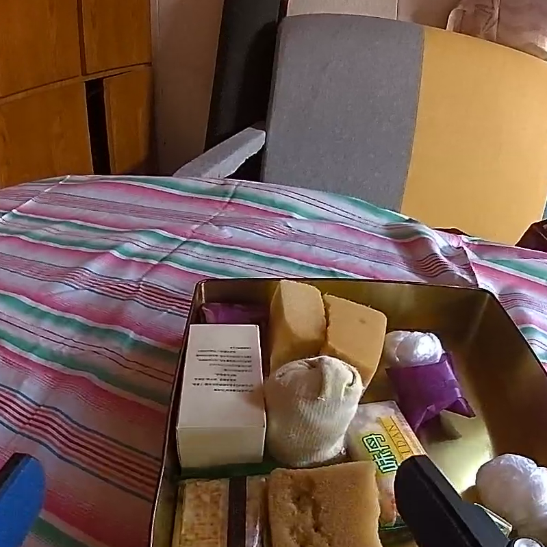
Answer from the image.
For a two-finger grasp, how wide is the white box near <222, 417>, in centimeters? approx. 4.9cm
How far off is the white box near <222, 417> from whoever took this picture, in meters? approx. 0.235m
